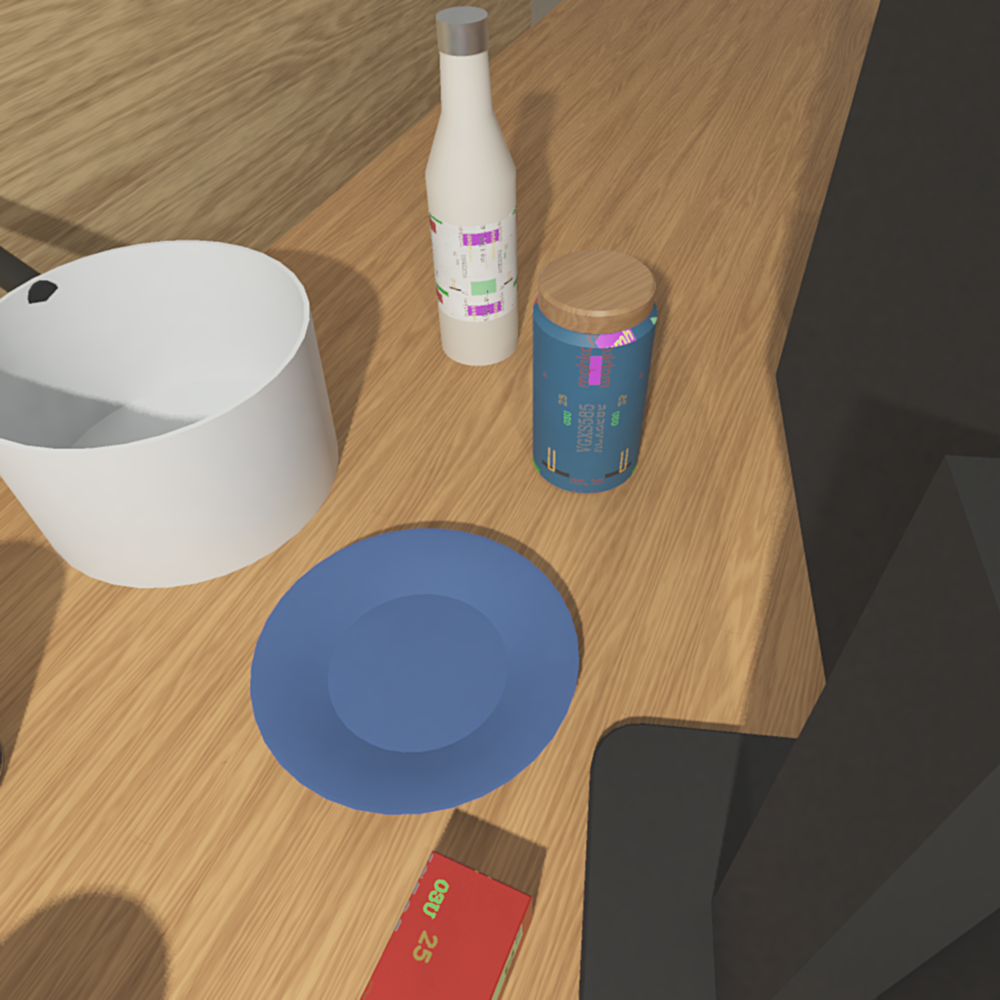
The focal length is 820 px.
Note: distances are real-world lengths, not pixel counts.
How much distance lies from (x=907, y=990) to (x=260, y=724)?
0.296m

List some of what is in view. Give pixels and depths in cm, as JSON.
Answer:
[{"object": "pot", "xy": [154, 377], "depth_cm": 59.8}, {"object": "bottle", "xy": [472, 201], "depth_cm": 52.5}]

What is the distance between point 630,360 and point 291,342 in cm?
24.2

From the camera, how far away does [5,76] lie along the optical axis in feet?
2.179

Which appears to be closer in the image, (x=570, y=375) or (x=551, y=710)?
(x=551, y=710)

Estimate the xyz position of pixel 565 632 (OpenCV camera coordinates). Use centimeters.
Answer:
(3.5, 7.1, 43.8)

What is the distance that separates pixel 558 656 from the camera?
43.0cm

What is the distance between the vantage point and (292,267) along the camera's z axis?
72.4 cm

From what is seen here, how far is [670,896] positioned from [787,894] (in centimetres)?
13.1

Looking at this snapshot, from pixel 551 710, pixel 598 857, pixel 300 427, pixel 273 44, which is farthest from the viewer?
pixel 273 44

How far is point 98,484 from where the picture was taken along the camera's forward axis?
0.419 m

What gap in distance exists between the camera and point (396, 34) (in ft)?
3.770

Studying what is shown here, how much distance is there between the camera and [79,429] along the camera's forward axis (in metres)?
0.572

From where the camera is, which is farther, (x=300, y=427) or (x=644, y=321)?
(x=300, y=427)

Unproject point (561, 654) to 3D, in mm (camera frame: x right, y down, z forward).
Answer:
(32, 81, 430)

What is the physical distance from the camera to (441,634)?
45.6cm

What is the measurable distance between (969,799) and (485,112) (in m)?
0.474

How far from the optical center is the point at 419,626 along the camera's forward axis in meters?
0.460
